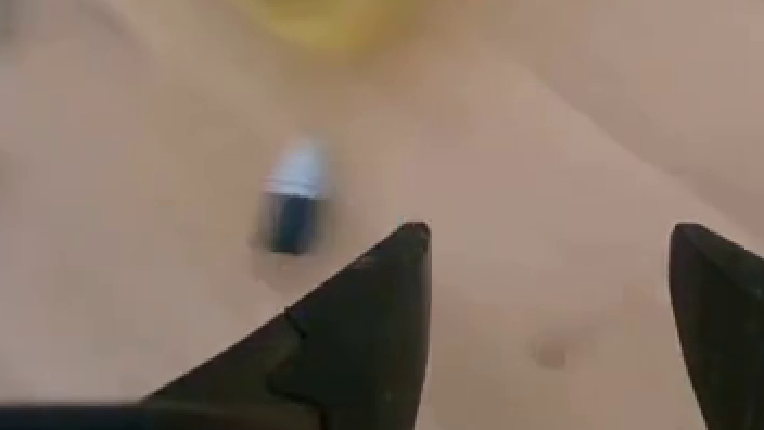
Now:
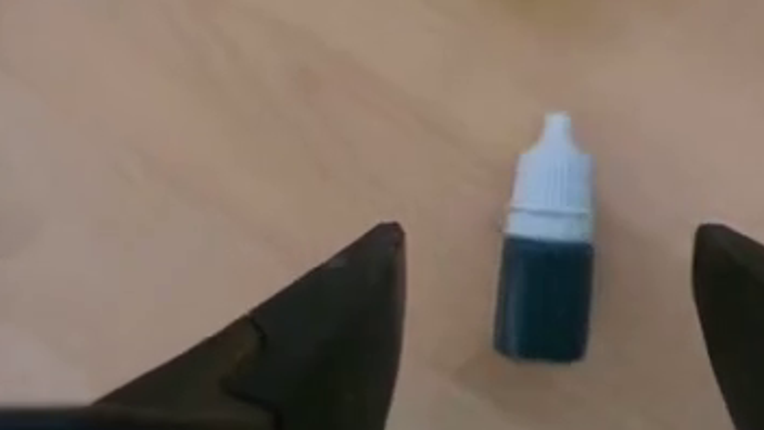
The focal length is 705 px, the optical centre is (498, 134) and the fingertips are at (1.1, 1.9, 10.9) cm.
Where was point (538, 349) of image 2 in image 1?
[281, 248]
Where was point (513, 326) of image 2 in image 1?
[269, 236]
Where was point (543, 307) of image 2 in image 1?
[286, 227]
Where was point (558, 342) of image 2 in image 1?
[288, 243]
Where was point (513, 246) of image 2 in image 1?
[271, 196]
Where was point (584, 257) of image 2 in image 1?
[306, 205]
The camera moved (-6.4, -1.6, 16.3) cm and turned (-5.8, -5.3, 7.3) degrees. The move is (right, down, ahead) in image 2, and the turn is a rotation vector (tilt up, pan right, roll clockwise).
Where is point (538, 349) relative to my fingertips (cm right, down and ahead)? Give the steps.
In image 1: (281, 248)
Lens distortion: small
Corrected for the turn = (281, 248) rotated by (5.8, 5.3, -7.3) degrees = (364, 196)
Disparity in x = 364 − 538 = -174 px
Pixels from centre = 364 − 498 = -134 px
Depth = (focal length × move right − pixels from centre × move ahead) / disparity = (705 × (-6.4) − (-134) × 16.3) / (-174) = (-4512 − (-2184.2)) / (-174) = -2327.8 / (-174) = 13.4 cm
Right of the camera = (x − centre x) × depth / focal length = (538 − 498) × 13.4 / 705 = 0.8 cm
Down from the camera = (y − centre y) × depth / focal length = (349 − 134) × 13.4 / 705 = 4.1 cm
From the fingertips = (right, down, depth) − fingertips = (0.8, 4.1, 13.4) − (1.1, 1.9, 10.9) = (-0.3, 2.2, 2.5) cm
Between the fingers? no
